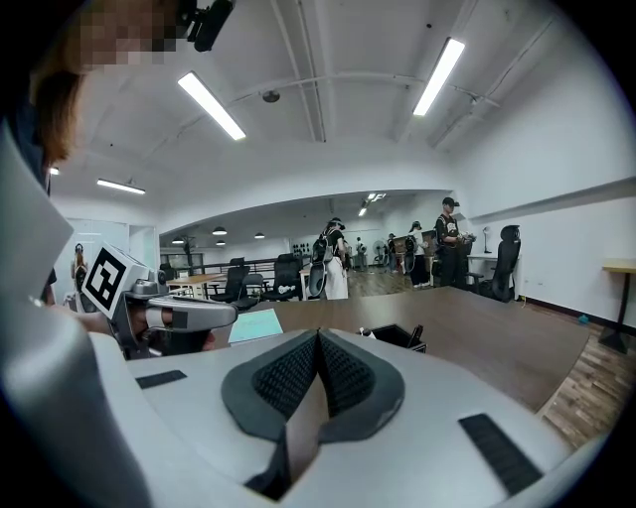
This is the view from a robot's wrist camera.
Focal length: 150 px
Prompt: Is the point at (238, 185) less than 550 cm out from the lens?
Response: yes

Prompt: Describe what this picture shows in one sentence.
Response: A wide-angle view past a gripper's dark jaws shows a brown table in a bright white-walled room, where several people are standing, some wearing headgear, among desks and black office chairs.

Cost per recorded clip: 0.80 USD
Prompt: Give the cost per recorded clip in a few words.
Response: 0.80 USD per clip

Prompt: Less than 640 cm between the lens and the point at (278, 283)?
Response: yes

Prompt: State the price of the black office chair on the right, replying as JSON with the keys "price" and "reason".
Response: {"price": null, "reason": "The price of the chair can't be told from the photo."}

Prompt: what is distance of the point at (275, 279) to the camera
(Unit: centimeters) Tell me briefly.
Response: From the viewpoint of this photo, the point at (275, 279) is 265 cm away.

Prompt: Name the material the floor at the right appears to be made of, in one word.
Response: Wood

